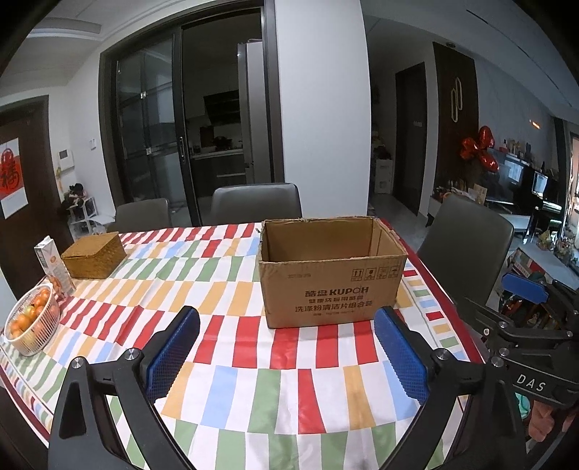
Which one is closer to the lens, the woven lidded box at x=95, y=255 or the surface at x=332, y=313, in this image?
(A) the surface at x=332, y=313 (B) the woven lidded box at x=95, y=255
(A) the surface at x=332, y=313
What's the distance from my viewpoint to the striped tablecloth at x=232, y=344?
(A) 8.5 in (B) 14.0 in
(B) 14.0 in
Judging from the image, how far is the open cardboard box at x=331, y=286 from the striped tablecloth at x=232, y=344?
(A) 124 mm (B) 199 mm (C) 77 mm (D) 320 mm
(B) 199 mm
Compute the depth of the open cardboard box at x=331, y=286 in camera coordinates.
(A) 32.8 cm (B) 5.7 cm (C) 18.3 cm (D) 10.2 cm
(A) 32.8 cm
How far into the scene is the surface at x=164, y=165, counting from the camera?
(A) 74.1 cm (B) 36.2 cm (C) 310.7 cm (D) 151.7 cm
(D) 151.7 cm
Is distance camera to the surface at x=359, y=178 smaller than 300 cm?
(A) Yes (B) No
(A) Yes
